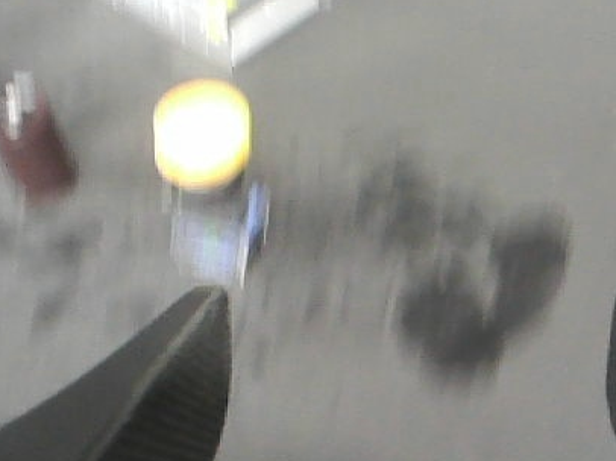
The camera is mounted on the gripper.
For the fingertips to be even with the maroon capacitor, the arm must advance 23.2 cm.
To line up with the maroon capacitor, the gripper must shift left.
